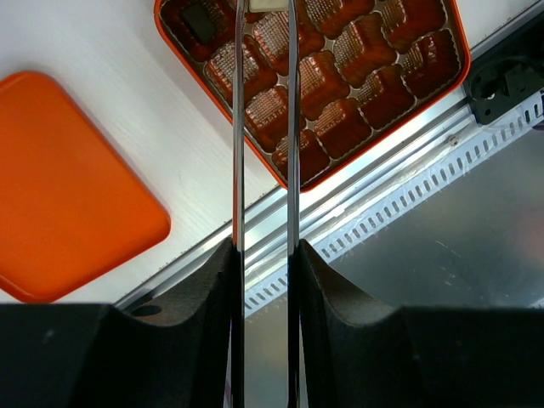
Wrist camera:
Input: How far from the spot at pixel (28, 46) is the spot at pixel (477, 155) in centimeters?
Output: About 44.6 cm
Input: Distance of the spot at pixel (520, 155) from camera < 20 cm? Write 1 for yes and 0 for no.
Output: 0
Input: Does the spot at pixel (477, 155) appear deeper in the image than the spot at pixel (286, 113)? Write 1 for yes and 0 for no.
Output: 1
Input: Give me the depth of the spot at pixel (505, 64). Answer in centimeters.
Output: About 32.3 cm
Input: How far is the spot at pixel (528, 249) to the spot at pixel (319, 127) in centimeters?
Output: About 39.7 cm
Input: How far is it from the spot at pixel (520, 155) over to the spot at pixel (286, 113) in centimeters?
Output: About 30.1 cm
Input: The spot at pixel (319, 127) closer than 10 cm to the lens? Write 1 for yes and 0 for no.
Output: 0
